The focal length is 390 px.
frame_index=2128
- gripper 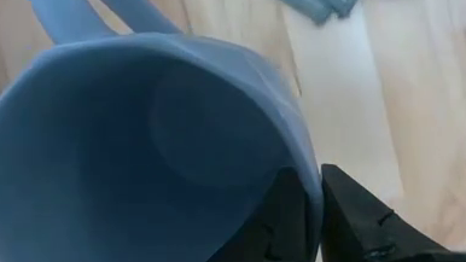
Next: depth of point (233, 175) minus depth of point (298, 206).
Relative to the camera, point (233, 175) is deeper than point (298, 206) by 0.079 m.
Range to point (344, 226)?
Point (344, 226) appears at a camera distance of 0.071 m.
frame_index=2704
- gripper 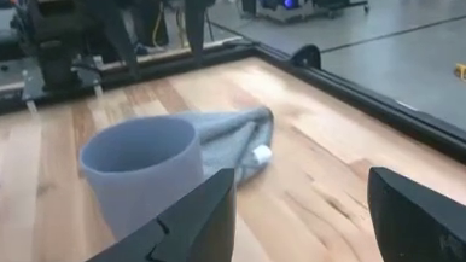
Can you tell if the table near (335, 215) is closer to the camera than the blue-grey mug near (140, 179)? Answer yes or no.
No
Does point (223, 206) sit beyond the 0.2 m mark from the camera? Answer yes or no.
No
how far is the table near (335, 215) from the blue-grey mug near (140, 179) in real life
Measured in 3D, the distance from the blue-grey mug near (140, 179) to the table near (335, 215) is 0.178 m.
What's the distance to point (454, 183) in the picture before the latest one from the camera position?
Measured from the camera, point (454, 183) in the picture before the latest one is 0.218 m away.
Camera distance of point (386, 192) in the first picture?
Point (386, 192) in the first picture lies at roughly 0.225 m from the camera.
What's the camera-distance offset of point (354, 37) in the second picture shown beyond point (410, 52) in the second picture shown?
Point (354, 37) in the second picture shown is more remote from the camera than point (410, 52) in the second picture shown by 0.525 m.
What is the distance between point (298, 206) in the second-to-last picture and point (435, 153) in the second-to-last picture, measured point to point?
From point (298, 206) in the second-to-last picture to point (435, 153) in the second-to-last picture it is 0.172 m.
